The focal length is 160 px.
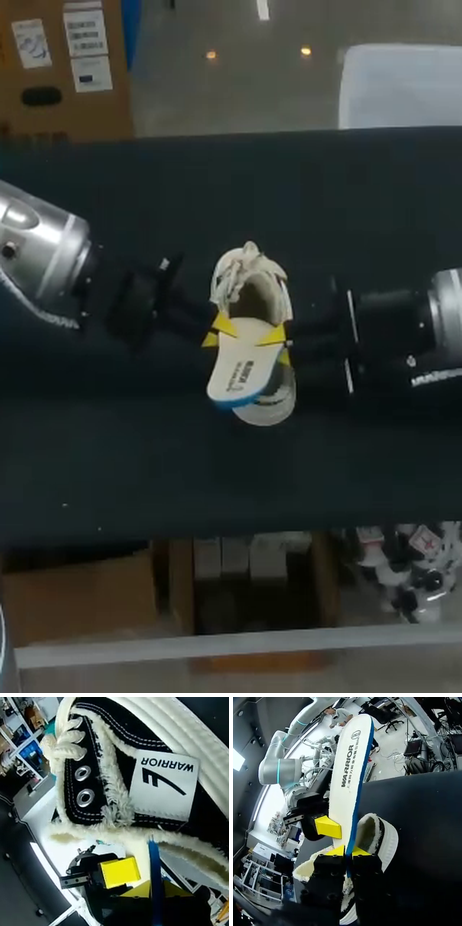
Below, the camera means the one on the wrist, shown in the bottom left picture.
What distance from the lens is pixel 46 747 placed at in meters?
0.134

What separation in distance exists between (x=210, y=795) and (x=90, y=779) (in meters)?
0.070

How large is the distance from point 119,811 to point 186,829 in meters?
0.036

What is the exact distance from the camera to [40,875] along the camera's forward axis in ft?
8.134

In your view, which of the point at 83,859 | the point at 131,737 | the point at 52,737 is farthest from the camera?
the point at 83,859

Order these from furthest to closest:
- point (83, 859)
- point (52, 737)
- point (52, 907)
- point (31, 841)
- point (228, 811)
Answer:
point (31, 841) > point (52, 907) > point (83, 859) > point (52, 737) > point (228, 811)

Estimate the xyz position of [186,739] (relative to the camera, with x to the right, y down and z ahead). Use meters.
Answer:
(0.039, -0.042, 0.077)

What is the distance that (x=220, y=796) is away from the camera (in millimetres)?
69

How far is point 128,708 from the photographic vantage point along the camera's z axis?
88 mm

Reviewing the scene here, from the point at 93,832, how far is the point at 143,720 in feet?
0.236

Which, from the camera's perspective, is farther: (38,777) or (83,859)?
(38,777)

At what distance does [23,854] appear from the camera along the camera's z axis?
8.357 feet

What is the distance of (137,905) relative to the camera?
7.0 cm

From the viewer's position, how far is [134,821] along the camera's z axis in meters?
0.082

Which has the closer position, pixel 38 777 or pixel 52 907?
pixel 52 907

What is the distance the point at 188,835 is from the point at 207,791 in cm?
2.6

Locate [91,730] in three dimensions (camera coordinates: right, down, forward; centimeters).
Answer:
(-2.0, -5.8, 10.5)

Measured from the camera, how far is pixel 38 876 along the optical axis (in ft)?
8.051

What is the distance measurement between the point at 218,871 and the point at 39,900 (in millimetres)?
2955

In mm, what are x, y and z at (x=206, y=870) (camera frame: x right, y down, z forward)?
(72, 48, 105)

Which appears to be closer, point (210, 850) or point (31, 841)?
point (210, 850)

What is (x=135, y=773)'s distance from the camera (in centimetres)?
8.6

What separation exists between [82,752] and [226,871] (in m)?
0.133
